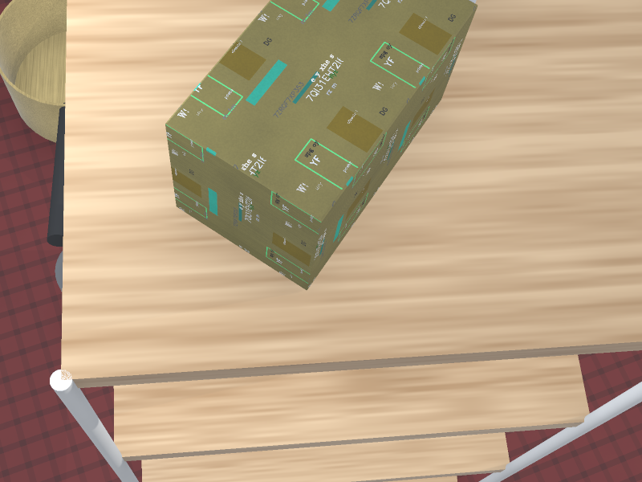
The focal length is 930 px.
- depth reading for point (50, 96): 110.4 cm
- point (534, 275) distance from the box at (310, 121): 13.8 cm
- direct distance point (197, 167)–point (2, 175): 75.9 cm
- point (2, 175) camera range: 106.4 cm
- the box at (310, 121) depth value: 36.3 cm
- point (534, 275) camera depth: 43.0 cm
